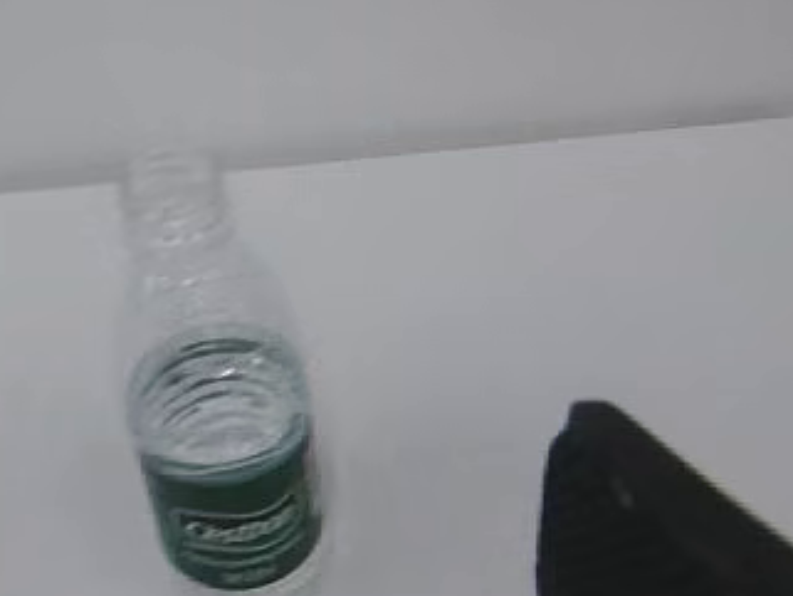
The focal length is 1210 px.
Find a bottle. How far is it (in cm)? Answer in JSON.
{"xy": [221, 446], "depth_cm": 36.8}
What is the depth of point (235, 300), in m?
0.360
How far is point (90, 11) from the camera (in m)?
0.588
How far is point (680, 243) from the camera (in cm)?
54.9
